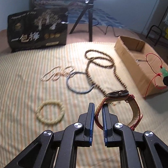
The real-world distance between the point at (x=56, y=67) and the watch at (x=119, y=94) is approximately 21.8 centimetres.
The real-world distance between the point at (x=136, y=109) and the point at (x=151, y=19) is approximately 241.0 centimetres.
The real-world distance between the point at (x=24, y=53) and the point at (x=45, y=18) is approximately 14.5 centimetres.
